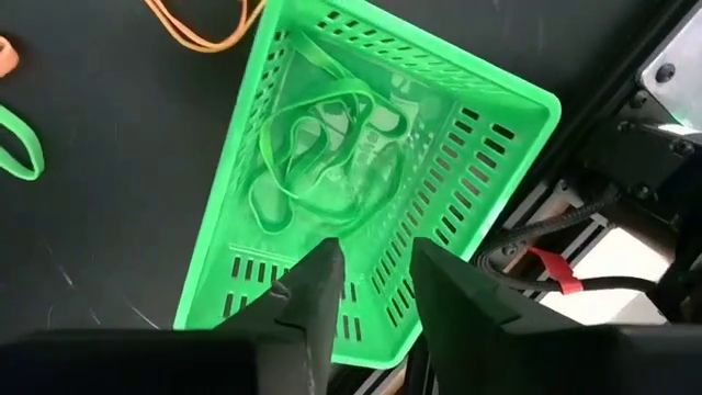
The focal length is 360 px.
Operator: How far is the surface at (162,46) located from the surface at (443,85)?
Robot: 126 mm
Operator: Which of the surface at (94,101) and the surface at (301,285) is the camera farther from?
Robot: The surface at (94,101)
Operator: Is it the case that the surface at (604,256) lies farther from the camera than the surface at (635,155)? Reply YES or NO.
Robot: YES
